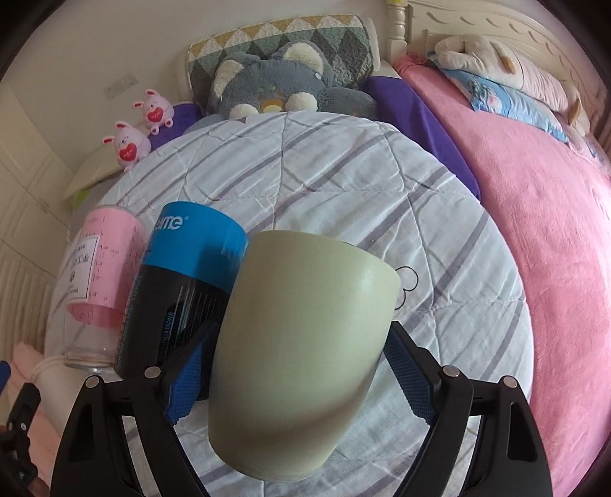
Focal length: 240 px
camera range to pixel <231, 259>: 5.3 in.
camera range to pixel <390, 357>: 3.9 in.
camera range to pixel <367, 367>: 3.2 in.
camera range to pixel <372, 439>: 4.1 in.
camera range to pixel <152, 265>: 4.2 in.
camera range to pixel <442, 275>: 5.5 in.
